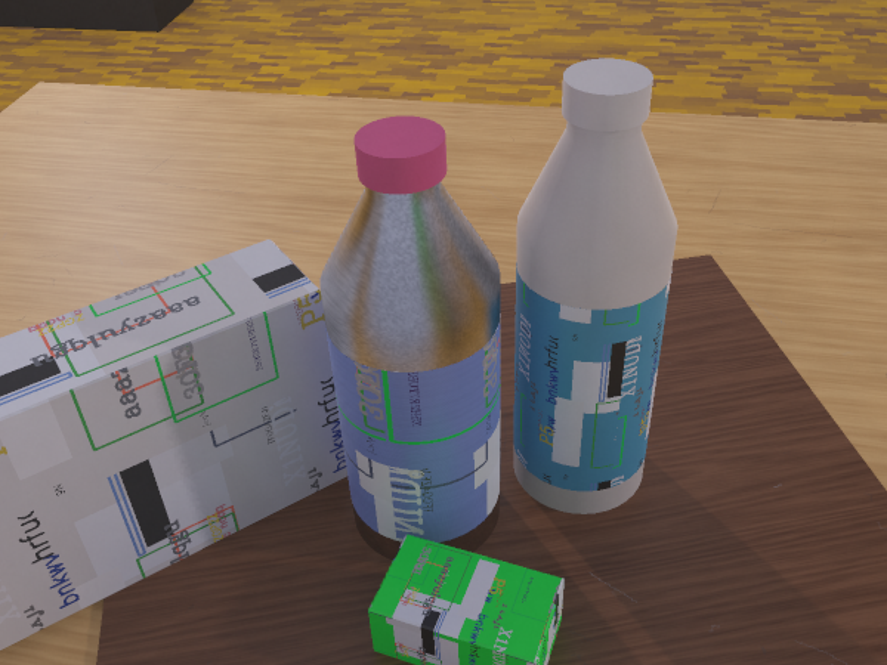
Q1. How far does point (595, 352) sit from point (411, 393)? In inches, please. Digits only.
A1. 2.9

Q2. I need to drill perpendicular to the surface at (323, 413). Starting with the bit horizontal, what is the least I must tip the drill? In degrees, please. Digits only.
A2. 0

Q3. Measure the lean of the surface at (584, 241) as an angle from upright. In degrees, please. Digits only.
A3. 24

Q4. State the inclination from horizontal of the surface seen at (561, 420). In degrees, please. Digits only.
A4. 90

